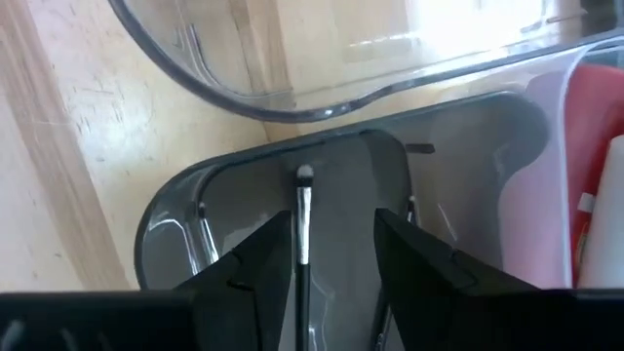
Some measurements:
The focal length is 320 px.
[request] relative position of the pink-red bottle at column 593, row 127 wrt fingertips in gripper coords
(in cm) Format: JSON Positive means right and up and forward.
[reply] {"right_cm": 13.2, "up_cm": 2.2, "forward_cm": 6.1}
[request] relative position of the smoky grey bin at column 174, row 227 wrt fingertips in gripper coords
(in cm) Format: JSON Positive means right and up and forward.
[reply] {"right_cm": -7.8, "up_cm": -2.5, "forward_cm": 4.1}
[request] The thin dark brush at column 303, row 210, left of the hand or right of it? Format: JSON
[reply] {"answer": "left"}
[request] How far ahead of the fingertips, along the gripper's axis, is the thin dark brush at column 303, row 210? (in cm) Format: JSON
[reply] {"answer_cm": 6.0}
